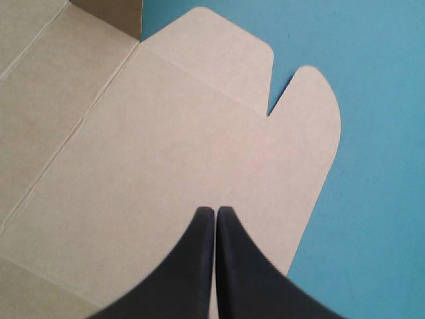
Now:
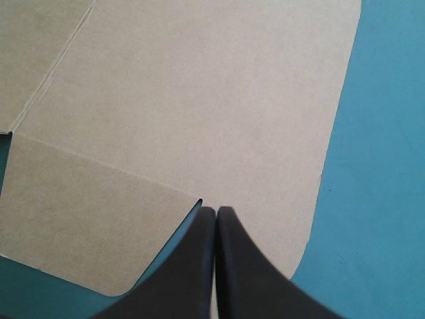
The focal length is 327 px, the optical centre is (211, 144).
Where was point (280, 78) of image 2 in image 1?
[250, 215]
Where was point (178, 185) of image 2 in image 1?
out of view
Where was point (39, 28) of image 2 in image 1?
[28, 135]
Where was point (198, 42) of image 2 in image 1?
[180, 167]
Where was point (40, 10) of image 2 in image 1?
[32, 115]
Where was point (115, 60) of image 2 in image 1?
[98, 180]
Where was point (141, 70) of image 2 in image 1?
[122, 193]
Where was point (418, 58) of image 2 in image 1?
[377, 209]
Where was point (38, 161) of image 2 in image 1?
[9, 282]
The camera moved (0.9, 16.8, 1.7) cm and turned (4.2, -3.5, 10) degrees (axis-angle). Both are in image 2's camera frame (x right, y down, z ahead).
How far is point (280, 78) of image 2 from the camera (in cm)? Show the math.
Match in image 1: (250, 215)
Lens distortion: small
With the camera's turn undone = (250, 215) rotated by (-4.2, 3.5, -10) degrees = (286, 231)
Shift in y = 231 - 78 = 153 px
Pixels from centre = 231 - 144 = 87 px
Depth = (focal length * move down - pixels from centre * move ahead) / shift = (327 * 16.8 - 87 * 1.7) / 153 = (5493.6 - 147.9) / 153 = 5345.7 / 153 = 34.9 cm
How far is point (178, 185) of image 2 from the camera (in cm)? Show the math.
Match in image 1: out of view, so can't triangulate
Depth: about 29.7 cm
